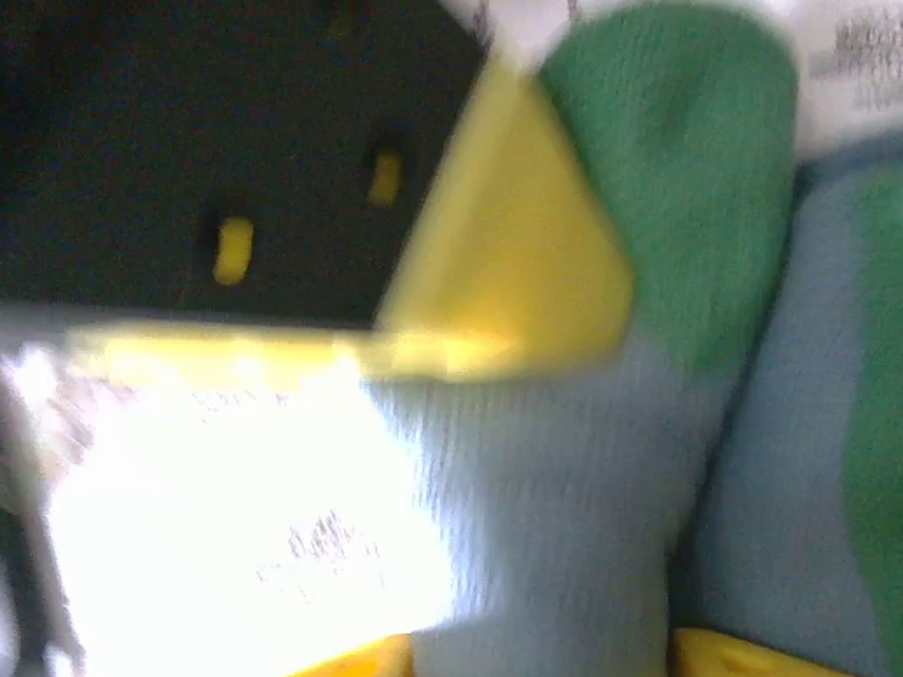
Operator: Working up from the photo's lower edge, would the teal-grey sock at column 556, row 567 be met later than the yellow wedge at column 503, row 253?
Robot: no
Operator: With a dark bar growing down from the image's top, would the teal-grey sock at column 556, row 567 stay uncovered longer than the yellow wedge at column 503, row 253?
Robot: yes
